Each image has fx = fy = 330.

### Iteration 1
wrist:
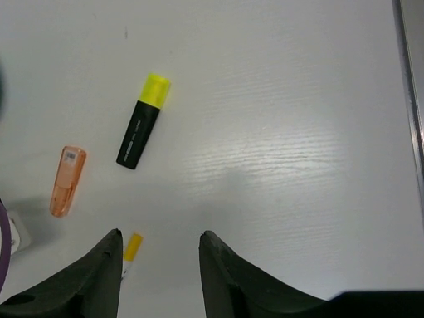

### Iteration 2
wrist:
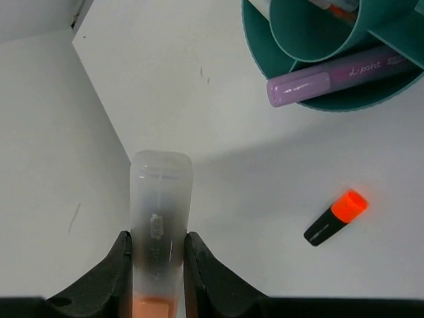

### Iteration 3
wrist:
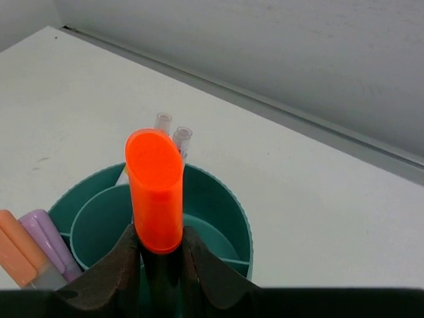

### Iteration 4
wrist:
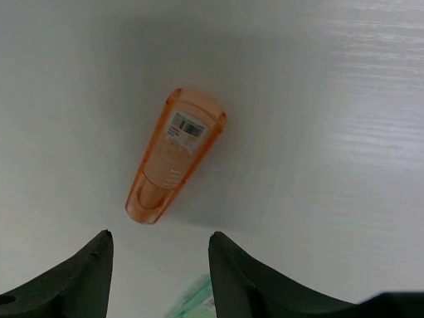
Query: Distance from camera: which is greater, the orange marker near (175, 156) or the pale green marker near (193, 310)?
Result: The pale green marker is more distant.
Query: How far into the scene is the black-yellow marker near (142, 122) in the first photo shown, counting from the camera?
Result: The black-yellow marker near (142, 122) in the first photo shown sits about 13.9 inches away.
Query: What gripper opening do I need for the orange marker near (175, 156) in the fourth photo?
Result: I'd estimate 1.0 inches.
